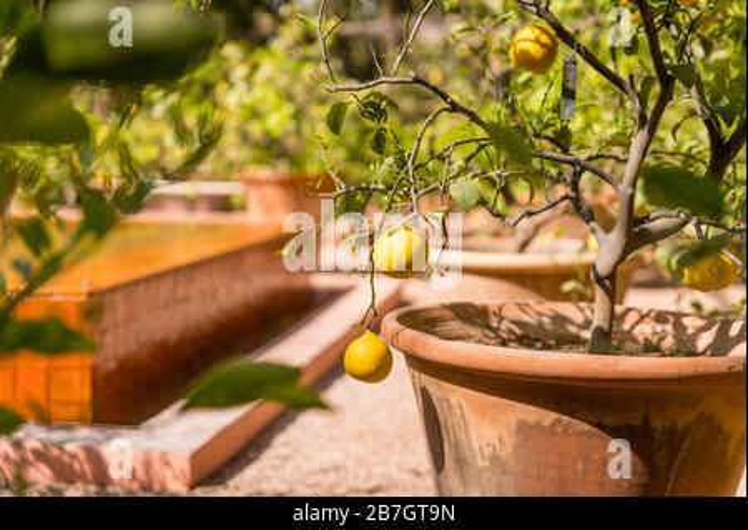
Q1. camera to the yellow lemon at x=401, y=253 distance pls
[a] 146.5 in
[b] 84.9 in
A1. [b]

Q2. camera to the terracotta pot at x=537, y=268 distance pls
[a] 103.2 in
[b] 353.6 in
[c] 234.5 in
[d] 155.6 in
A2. [d]

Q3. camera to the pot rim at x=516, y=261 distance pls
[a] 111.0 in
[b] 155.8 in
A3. [b]

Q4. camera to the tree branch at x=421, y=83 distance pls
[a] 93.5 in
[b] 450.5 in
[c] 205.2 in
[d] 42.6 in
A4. [a]

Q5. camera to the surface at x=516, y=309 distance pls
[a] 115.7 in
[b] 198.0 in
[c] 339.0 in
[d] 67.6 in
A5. [a]

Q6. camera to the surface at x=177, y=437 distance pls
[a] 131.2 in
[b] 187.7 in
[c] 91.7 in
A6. [a]

